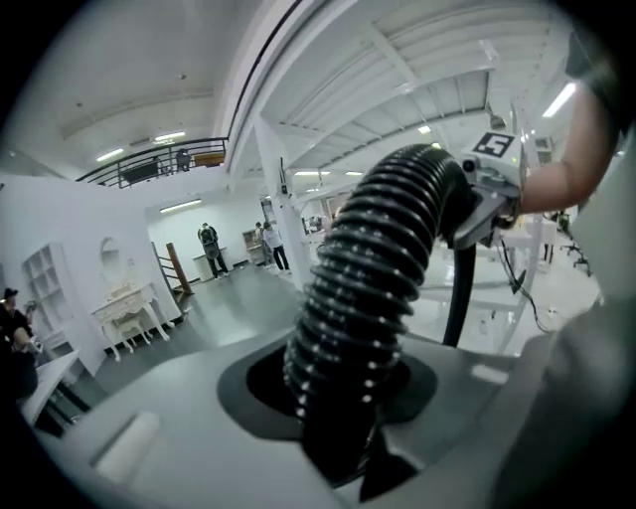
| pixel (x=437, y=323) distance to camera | 105cm. |
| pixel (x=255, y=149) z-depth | 227cm. |
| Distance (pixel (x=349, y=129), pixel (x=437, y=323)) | 177cm. |
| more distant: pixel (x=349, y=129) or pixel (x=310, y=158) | Pixel (x=310, y=158). |
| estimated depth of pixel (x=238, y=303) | 206cm. |
